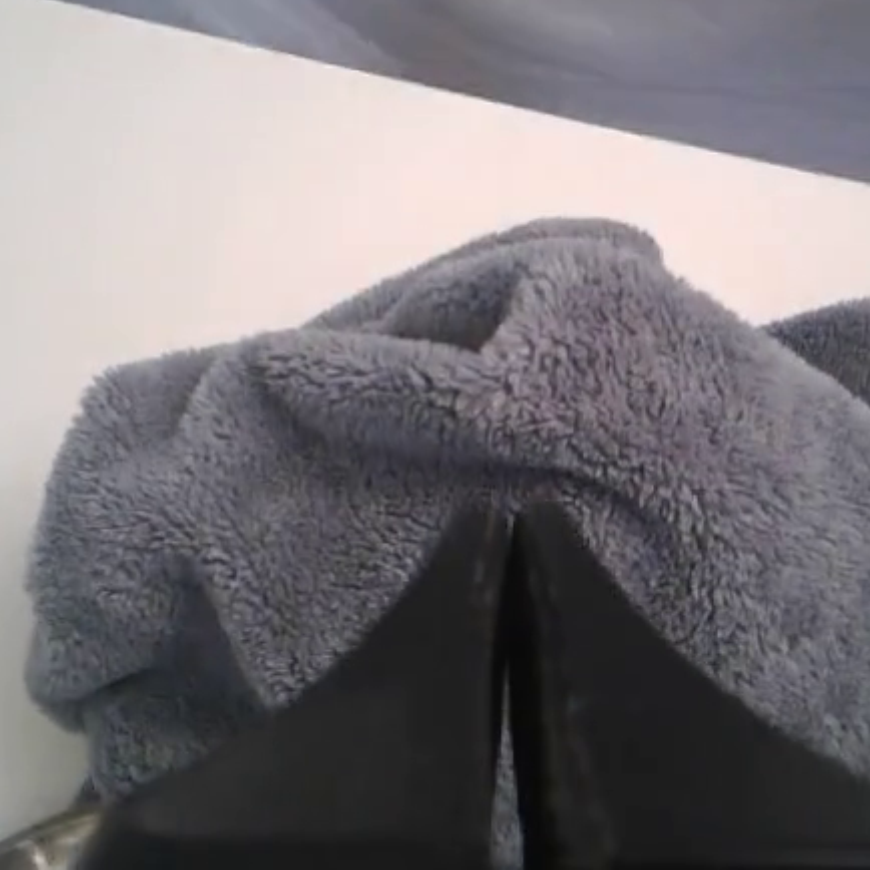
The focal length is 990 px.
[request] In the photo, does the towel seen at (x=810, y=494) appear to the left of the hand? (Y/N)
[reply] N.
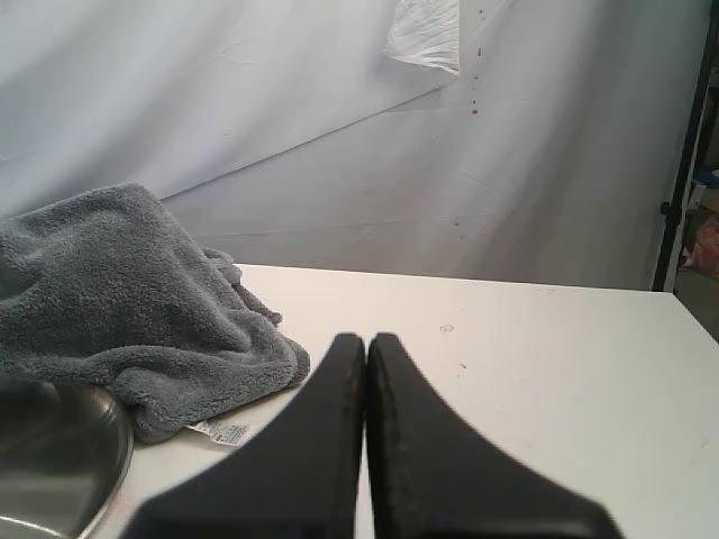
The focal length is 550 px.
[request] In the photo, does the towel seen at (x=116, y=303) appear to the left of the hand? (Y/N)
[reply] Y.
